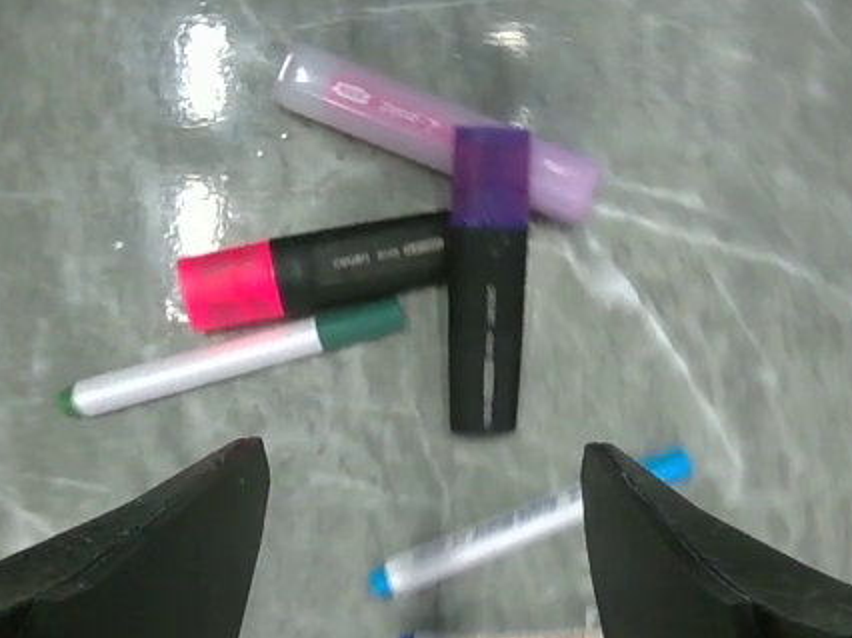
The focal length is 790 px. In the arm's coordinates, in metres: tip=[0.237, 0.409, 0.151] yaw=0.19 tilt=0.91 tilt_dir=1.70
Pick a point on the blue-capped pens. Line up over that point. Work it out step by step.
Blue-capped pens: pixel (523, 523)
Going straight down, the gripper lands at: (405, 423)
Gap right in the image: about 0.042 m
Gap up in the image: about -0.036 m
Image right, in the arm's axes = (cos(yaw), sin(yaw)) = (cos(0.19), sin(0.19)) = (0.982, 0.189)
Image up, in the arm's axes = (-sin(yaw), cos(yaw)) = (-0.189, 0.982)
Move = gap right * image right + gap up * image up = 0.042 * (0.982, 0.189) + (-0.036) * (-0.189, 0.982) = (0.048, -0.027) m
Goal = tip + move = (0.237, 0.409) + (0.048, -0.027) = (0.285, 0.382) m
Distance to move = sqrt(0.048^2 + (-0.027)^2) = 0.055 m
Lined up already (within 0.02 m)? 0.055 >= 0.02, so no
